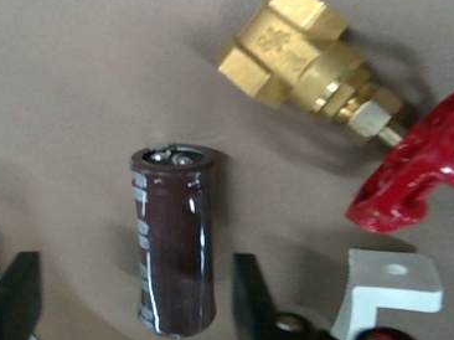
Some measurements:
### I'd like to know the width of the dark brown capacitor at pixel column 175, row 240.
My estimate is 2.4 cm.

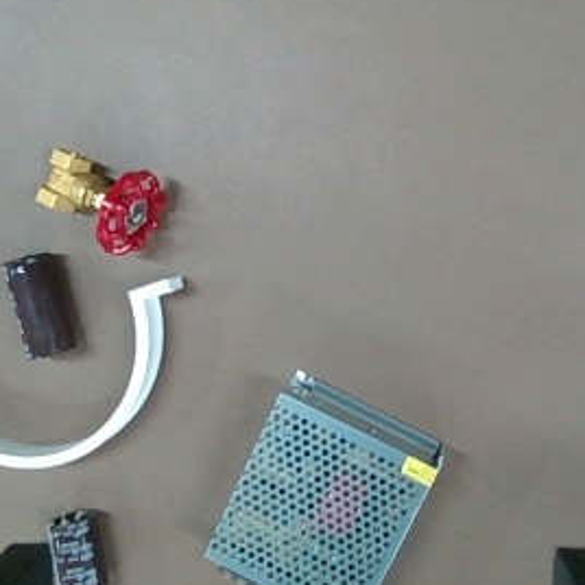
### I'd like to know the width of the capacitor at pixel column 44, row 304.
My estimate is 3.5 cm.

